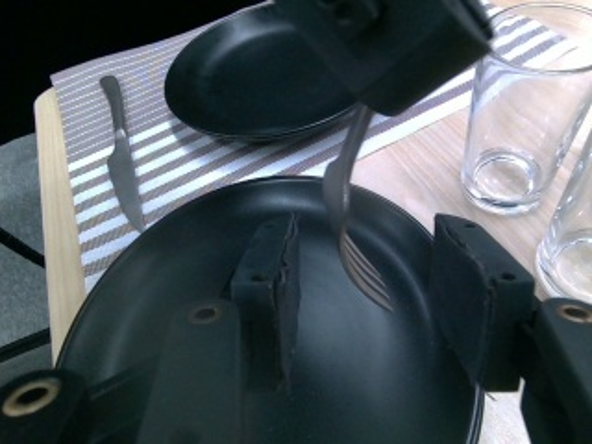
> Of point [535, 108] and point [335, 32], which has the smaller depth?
Point [335, 32].
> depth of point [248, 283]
7.4 cm.
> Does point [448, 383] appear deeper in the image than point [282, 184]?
No.
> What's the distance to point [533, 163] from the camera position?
21.2 cm.
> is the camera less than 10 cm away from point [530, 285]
Yes.
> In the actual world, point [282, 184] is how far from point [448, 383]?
15.0 cm.
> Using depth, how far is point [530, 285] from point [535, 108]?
14.9 cm.
